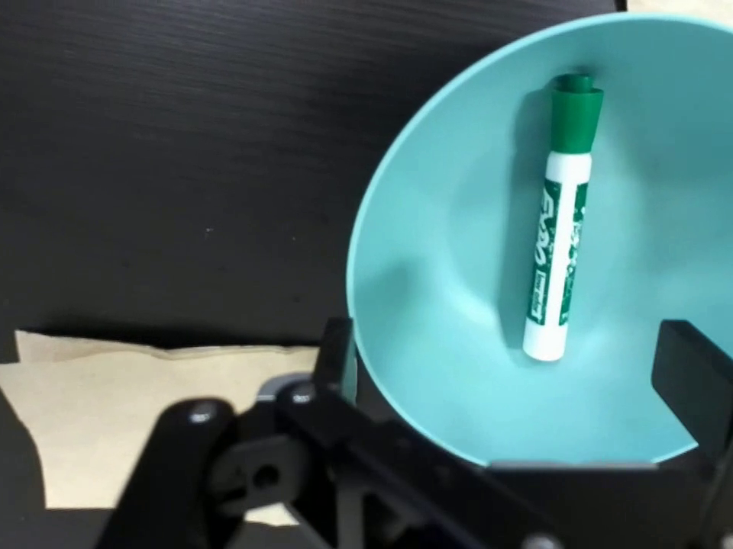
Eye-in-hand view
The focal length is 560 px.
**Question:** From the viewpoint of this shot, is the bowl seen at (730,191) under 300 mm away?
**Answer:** Yes

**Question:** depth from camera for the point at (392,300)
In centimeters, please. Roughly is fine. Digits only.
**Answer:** 21

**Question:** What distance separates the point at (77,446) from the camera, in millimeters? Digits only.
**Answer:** 292

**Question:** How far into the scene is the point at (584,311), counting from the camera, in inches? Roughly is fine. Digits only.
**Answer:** 10

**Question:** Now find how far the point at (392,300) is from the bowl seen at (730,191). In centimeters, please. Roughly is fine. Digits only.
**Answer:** 14

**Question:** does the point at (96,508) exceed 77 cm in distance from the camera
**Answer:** No

